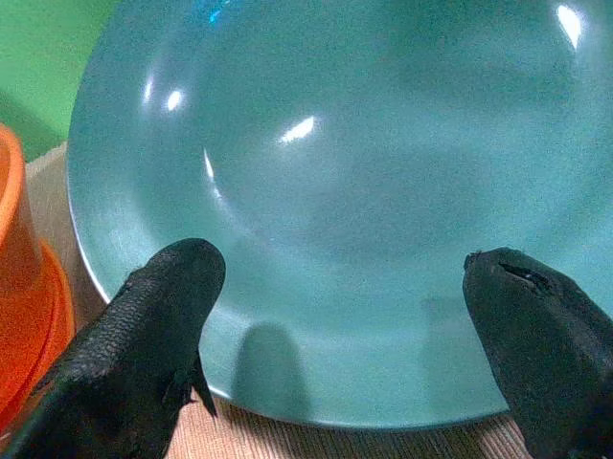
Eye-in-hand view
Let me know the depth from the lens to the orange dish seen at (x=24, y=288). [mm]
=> Its depth is about 140 millimetres.
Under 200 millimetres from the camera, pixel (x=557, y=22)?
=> Yep
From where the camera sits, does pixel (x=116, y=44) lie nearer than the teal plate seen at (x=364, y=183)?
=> Nope
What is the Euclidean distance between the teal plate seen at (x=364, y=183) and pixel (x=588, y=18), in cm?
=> Around 8.6 centimetres.
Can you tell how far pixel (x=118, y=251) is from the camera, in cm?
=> It's 14.6 centimetres away.
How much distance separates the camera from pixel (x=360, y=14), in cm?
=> I'd say 15.7 centimetres.
